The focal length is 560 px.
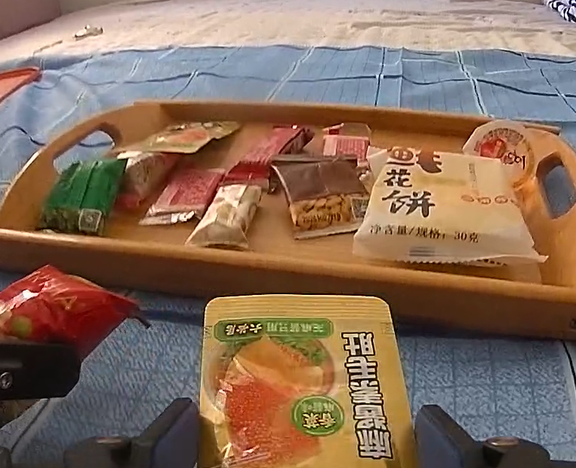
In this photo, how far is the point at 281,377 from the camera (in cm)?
14.9

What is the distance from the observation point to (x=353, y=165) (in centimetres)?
35.4

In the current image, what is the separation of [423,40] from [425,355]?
2.525ft

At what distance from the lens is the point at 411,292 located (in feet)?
0.79

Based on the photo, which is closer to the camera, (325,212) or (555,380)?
(555,380)

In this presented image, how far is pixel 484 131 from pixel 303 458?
0.943ft

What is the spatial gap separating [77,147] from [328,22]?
72.4 cm

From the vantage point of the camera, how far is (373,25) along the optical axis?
0.99m

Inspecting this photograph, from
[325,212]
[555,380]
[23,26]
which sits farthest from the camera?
[23,26]

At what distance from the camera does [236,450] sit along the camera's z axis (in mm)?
131

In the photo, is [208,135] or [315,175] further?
[208,135]

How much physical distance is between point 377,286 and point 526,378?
7.7 cm

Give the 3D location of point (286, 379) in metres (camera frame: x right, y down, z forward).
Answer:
(0.000, 0.039, 0.148)

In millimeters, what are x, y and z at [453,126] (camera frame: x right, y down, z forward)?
(134, -90, 441)

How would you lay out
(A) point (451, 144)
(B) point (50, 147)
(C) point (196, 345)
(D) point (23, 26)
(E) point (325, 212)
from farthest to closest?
1. (D) point (23, 26)
2. (A) point (451, 144)
3. (B) point (50, 147)
4. (E) point (325, 212)
5. (C) point (196, 345)

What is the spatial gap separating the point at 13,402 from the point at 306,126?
370mm

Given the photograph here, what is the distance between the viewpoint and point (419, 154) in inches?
12.85

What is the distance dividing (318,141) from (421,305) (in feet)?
0.72

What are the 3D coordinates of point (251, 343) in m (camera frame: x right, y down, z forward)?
(-0.011, 0.031, 0.159)

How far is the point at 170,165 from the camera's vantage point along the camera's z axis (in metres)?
0.38

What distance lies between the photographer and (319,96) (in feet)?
1.88

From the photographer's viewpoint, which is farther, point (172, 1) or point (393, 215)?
point (172, 1)

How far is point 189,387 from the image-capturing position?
0.730 feet
